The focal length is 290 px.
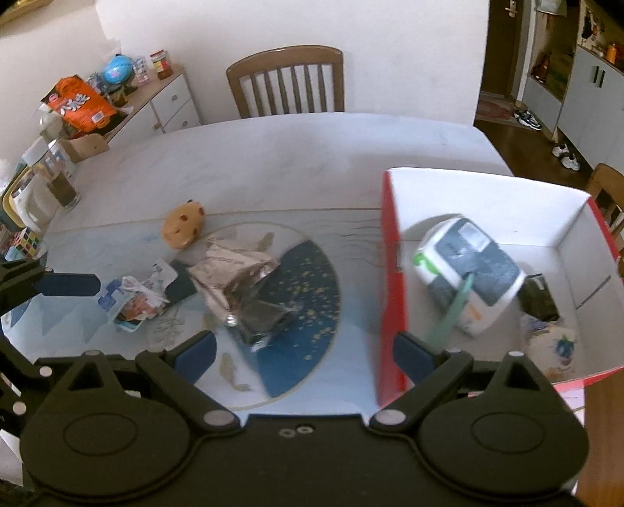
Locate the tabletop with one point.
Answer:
[272,155]

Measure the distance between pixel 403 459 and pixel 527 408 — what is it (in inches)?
1.43

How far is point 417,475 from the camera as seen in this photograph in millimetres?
40

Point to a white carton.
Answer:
(468,273)

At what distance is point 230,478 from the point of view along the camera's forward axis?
0.039m

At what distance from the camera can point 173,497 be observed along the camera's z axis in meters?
0.032

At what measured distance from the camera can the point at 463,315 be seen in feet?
0.817

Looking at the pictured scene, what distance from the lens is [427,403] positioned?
62 mm

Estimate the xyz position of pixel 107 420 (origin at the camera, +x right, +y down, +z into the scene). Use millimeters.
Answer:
(-47, 34, 46)

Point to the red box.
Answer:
(392, 281)

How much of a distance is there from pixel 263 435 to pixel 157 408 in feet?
0.086

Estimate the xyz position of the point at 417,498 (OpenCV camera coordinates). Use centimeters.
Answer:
(1.7, 3.8, 3.4)

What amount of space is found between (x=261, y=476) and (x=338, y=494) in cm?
1.4

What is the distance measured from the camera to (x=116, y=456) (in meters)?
0.037

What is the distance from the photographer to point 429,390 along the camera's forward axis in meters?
0.068

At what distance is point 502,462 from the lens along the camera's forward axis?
0.121 feet

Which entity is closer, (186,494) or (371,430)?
(186,494)
